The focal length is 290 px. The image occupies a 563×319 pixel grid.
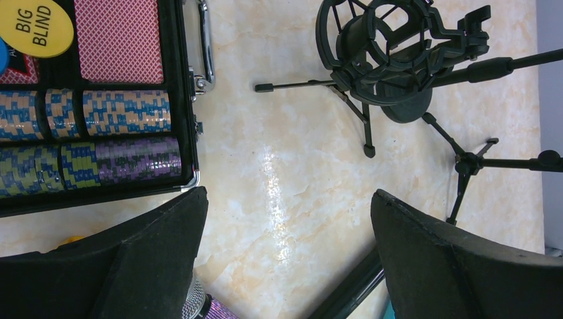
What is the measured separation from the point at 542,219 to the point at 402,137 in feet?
1.681

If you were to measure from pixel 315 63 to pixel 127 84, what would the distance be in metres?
0.228

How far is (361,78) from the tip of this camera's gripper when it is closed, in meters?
0.102

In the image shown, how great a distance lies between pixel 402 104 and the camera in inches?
17.07

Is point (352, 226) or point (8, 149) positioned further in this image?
point (352, 226)

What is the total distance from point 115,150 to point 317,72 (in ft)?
0.849

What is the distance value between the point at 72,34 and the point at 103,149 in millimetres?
104

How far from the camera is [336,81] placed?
202 mm

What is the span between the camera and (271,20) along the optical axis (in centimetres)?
35.2

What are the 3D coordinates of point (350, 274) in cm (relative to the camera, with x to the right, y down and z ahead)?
(9.1, 16.4, 40.7)

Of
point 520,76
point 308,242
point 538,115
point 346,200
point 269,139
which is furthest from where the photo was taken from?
point 538,115

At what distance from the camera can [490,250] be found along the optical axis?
0.072 m

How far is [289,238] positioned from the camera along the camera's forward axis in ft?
1.227

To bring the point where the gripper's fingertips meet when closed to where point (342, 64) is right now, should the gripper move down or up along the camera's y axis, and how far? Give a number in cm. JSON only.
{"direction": "up", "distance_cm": 8.4}

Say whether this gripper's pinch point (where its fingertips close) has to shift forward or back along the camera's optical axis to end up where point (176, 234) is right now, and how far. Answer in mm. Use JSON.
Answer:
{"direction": "back", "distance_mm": 39}

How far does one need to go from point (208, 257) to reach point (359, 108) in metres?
0.285

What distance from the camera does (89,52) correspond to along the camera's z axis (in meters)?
0.250

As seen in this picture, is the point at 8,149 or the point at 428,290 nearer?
the point at 428,290

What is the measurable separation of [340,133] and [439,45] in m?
0.190

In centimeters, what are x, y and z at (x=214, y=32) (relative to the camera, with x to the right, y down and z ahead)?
(-8.0, -14.3, 32.1)

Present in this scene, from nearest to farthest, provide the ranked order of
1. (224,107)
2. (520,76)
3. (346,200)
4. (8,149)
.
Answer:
(8,149) < (224,107) < (346,200) < (520,76)

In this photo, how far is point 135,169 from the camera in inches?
9.90

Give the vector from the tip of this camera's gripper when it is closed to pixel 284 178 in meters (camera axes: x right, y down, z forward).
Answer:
(-0.002, 0.005, 0.218)

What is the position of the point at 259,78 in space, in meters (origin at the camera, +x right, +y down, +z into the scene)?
(-0.033, -0.098, 0.347)

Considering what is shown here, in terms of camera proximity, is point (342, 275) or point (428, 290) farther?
point (342, 275)

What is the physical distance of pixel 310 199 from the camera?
386mm

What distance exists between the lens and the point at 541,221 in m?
0.680
